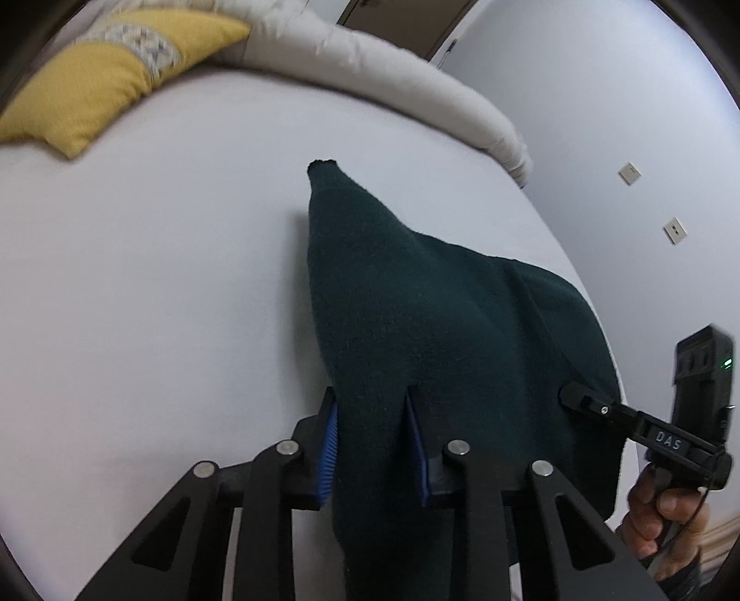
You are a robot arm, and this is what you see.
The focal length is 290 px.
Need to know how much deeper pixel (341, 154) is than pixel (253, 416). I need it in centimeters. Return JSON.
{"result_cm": 17.0}
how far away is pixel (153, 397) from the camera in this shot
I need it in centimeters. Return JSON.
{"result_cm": 12.4}
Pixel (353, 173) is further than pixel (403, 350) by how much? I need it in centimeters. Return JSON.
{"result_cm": 16.1}
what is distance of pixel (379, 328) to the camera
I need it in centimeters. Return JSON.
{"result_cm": 14.4}
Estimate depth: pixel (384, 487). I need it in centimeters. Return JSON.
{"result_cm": 11.2}
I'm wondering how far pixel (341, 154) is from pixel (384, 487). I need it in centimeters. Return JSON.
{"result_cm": 35.6}
